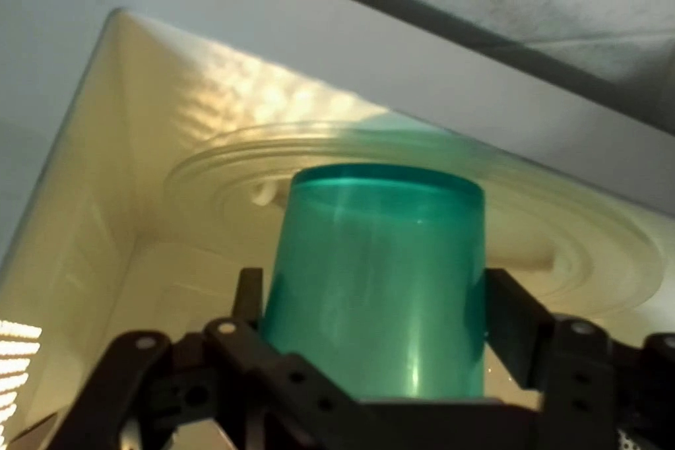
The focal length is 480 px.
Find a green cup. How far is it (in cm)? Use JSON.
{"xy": [381, 277], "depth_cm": 14.4}
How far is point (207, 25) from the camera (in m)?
0.14
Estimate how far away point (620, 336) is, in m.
0.30
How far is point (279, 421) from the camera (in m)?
0.09
